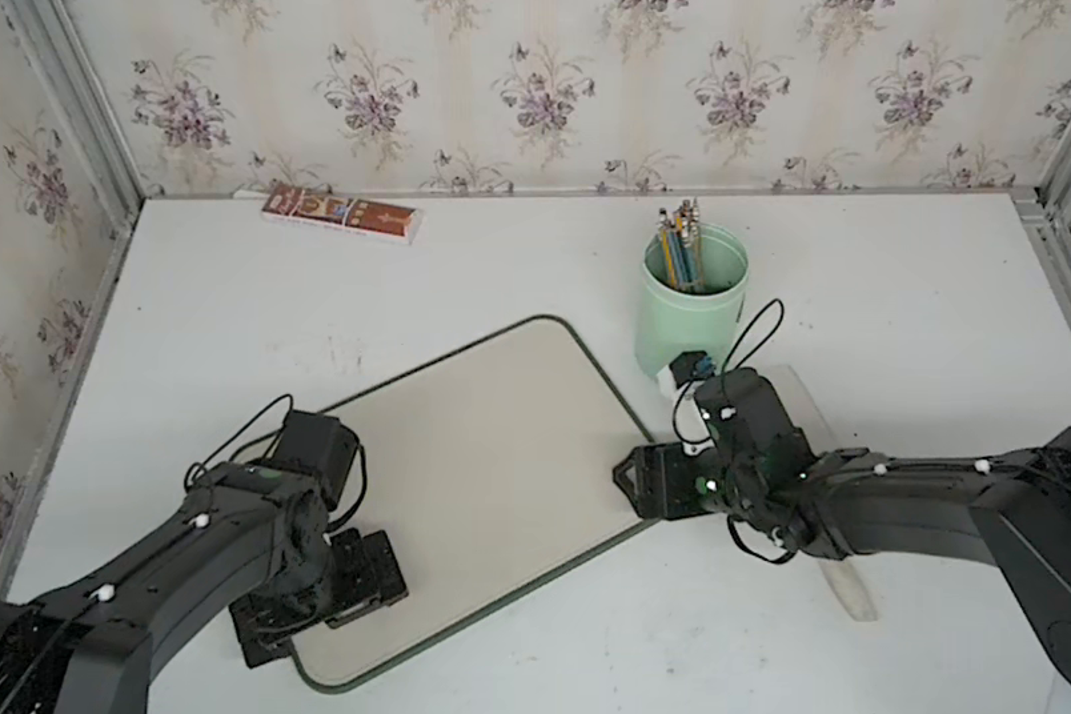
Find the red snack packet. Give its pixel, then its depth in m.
(361, 216), 1.200 m
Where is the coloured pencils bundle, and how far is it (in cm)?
(680, 235), 95.3 cm
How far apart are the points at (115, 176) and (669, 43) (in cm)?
69.6
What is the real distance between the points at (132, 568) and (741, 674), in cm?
55.0
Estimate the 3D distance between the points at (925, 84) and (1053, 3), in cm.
15.7
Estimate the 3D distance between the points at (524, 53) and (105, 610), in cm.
80.1
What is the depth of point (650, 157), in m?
1.235
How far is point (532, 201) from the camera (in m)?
1.252
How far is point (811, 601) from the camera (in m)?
0.904
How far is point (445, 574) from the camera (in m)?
0.915
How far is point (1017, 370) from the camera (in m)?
1.074
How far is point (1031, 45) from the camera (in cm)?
111.5
